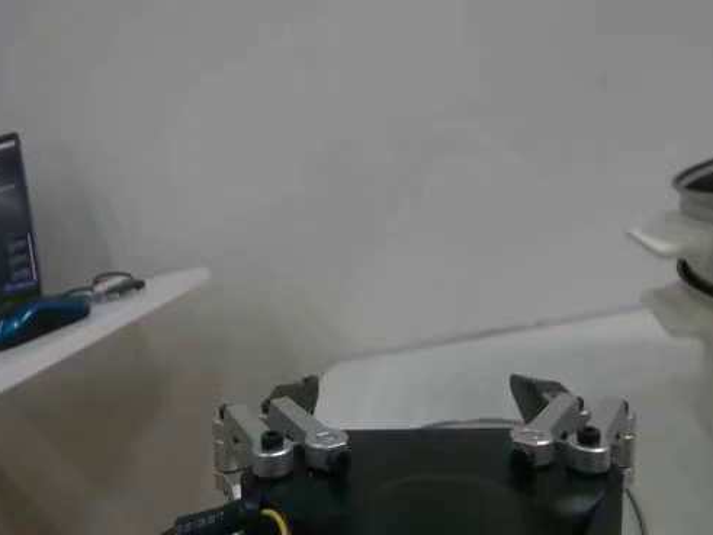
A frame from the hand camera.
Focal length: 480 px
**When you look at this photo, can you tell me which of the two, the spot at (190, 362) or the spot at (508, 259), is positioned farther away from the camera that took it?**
The spot at (190, 362) is further away.

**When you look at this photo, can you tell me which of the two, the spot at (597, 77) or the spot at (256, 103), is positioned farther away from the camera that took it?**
The spot at (256, 103) is further away.

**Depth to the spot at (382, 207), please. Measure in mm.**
Depth: 709 millimeters.

